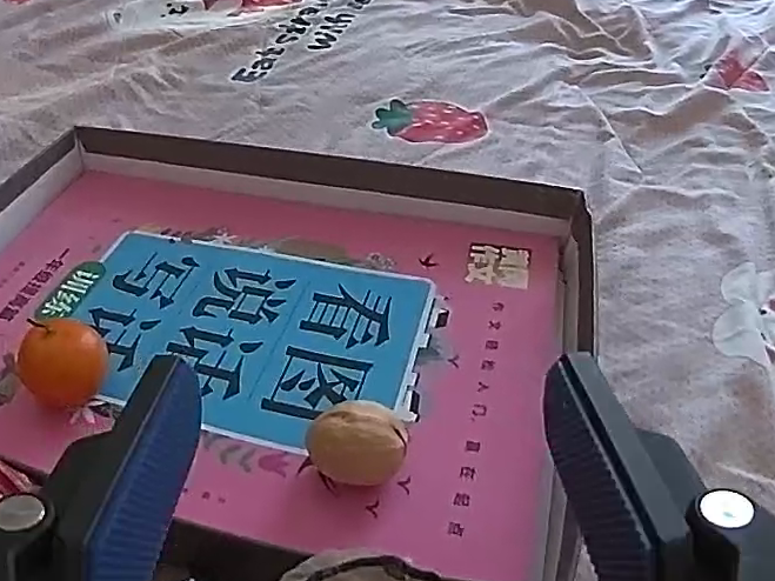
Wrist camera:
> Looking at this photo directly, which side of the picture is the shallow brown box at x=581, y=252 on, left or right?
right
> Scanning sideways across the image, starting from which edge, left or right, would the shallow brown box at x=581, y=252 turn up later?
left
